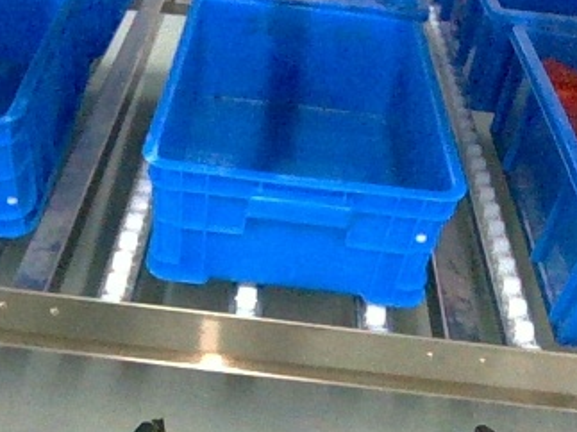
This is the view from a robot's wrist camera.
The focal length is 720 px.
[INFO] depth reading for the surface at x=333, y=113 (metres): 1.125
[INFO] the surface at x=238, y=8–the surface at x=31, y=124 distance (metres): 0.377
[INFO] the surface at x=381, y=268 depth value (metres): 0.793
